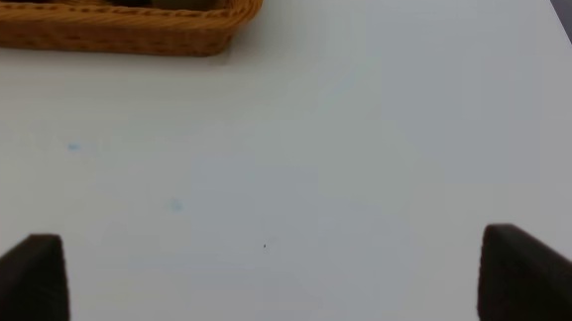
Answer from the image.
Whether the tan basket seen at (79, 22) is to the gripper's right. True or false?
false
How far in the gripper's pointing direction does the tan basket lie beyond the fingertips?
373 millimeters
